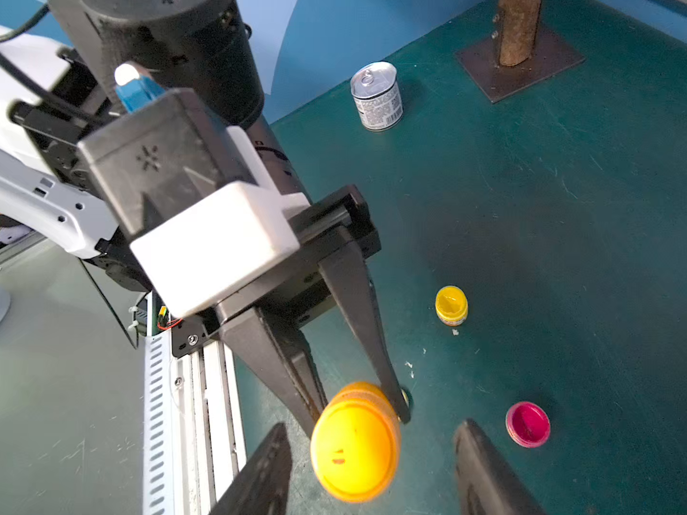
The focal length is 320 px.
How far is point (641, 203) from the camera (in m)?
0.363
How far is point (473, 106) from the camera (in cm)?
50.3
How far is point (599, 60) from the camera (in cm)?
47.4
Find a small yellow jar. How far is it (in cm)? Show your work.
Position in the image: (450, 298)
Edges: (451, 286), (451, 325)
Span in pixels = 325 - 286 = 39 px
Physical span ≈ 3.9 cm
Depth = focal length × physical span / span in pixels = 320 × 3.9 / 39 = 32.0 cm
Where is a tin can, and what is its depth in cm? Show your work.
Position in the image: (373, 84)
Edges: (354, 100), (399, 92)
Span in pixels = √((399 - 354)² + (100 - 92)²) = 46 px
Physical span ≈ 7.0 cm
Depth = focal length × physical span / span in pixels = 320 × 7.0 / 46 = 48.7 cm
